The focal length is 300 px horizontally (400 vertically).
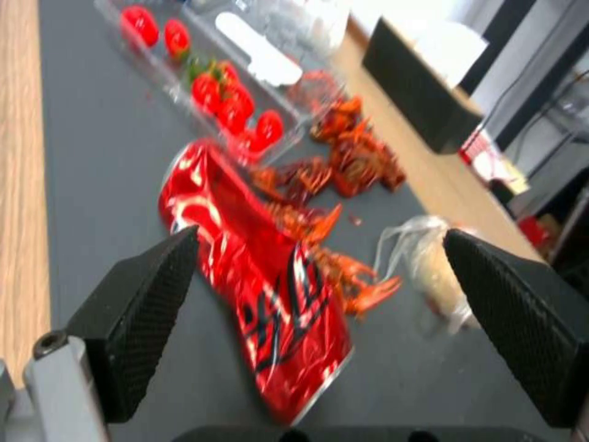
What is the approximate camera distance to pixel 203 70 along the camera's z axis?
0.310 meters

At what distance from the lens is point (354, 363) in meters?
0.220

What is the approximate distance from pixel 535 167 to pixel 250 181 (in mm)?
1567

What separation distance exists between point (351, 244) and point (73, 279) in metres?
0.223

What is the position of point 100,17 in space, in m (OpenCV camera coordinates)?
(-0.206, -0.162, 0.310)

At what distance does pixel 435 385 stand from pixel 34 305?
0.275 m

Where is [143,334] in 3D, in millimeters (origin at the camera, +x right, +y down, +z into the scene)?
(-40, 23, 78)

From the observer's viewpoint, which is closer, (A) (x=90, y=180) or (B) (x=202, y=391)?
(B) (x=202, y=391)

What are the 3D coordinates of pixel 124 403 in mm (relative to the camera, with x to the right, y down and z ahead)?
(-41, 33, 71)

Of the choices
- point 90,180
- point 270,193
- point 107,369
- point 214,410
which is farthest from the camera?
point 270,193

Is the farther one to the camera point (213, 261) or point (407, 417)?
point (407, 417)

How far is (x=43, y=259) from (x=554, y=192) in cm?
261.7

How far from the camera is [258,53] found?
373mm

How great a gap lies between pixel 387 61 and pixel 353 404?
517 mm

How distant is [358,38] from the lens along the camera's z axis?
0.707 meters

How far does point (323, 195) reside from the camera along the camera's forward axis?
0.312m

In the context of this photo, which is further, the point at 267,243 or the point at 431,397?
the point at 431,397

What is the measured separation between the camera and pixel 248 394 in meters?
0.176

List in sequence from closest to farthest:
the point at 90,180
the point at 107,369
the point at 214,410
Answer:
the point at 107,369, the point at 214,410, the point at 90,180

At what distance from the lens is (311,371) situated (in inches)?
5.85

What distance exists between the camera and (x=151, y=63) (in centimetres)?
27.5

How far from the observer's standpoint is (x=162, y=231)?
0.684 ft

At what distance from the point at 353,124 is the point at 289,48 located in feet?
0.378
